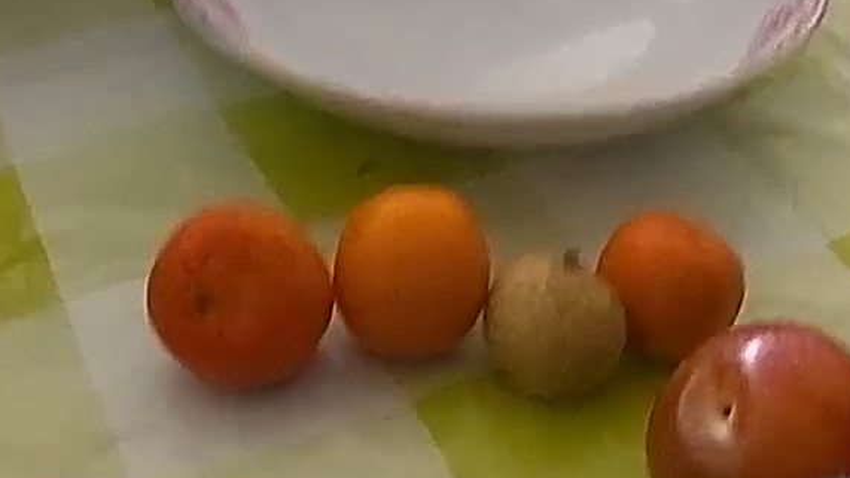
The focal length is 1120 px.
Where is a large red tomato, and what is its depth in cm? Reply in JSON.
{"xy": [771, 407], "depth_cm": 16.1}
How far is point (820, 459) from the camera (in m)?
0.158
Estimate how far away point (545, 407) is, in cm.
21.8
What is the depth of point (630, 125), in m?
0.238
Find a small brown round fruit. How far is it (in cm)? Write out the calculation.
Pixel: (555, 326)
Edges: (554, 256), (554, 399)
Apparent size = 399 - 256 = 143 px
Physical size ≈ 2.7 cm
Distance = focal length * physical size / apparent size = 1120 * 2.7 / 143 = 21.1 cm
